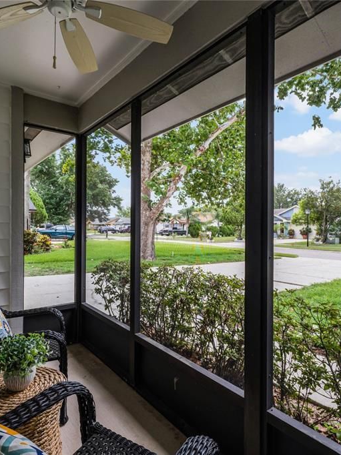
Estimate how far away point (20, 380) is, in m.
1.715
